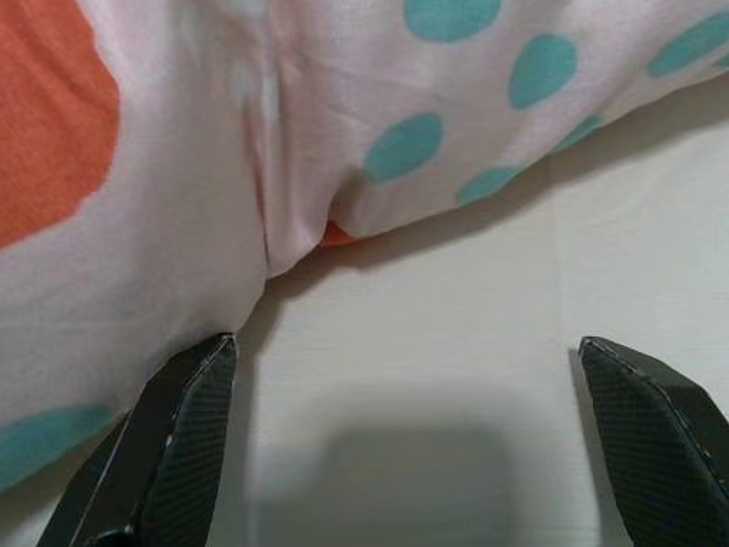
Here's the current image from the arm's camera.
Input: is the spot at pixel (618,453) closer than 4.9in to the camera
Write 1 for yes and 0 for no.
Output: 1
Input: Camera-to-spot at pixel (430,110) range? (in inches) Leave out the unit.
Output: 3.7
Input: How far is the spot at pixel (235,523) from the spot at pixel (430,110)? (in inches) Leave out the unit.
Output: 3.6
